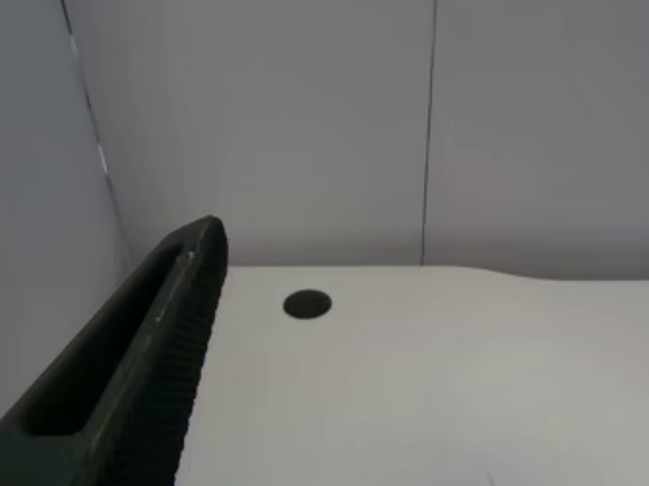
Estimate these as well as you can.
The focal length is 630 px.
1. Report the depth value at the surface at [326, 122]. Report lengths in cm. Answer in a sentence.
Its depth is about 77.0 cm.
2. Tell me the distance between the camera and the surface at [421, 283]. Report lengths in cm. Tell me briefly.
80.8 cm, roughly.
3. Is the surface at [547, 115] or the surface at [349, 411] the nearer one? Tell me briefly.
Looks like the surface at [349, 411].
4. farther from camera: the surface at [150, 126] or the surface at [39, 215]? Tell me briefly.
The surface at [150, 126], I'd say.
5. Please tell me the depth of the surface at [45, 421] as seen from the camera. Report lengths in cm. Tell me briefly.
8.4 cm or so.
